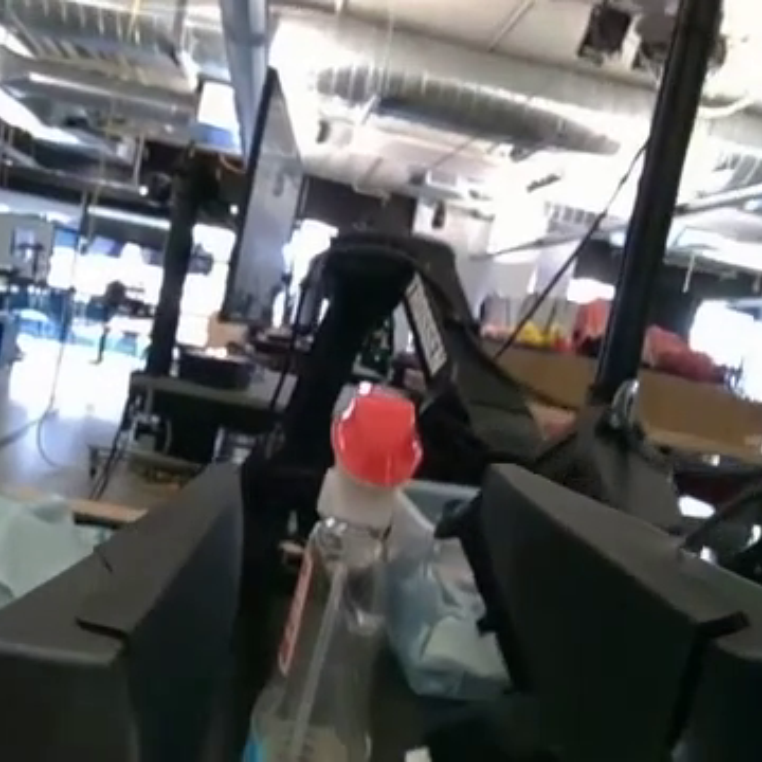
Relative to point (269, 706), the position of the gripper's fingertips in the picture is higher.
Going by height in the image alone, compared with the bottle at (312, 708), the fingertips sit higher.
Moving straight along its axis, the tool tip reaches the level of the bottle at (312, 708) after 4 inches.
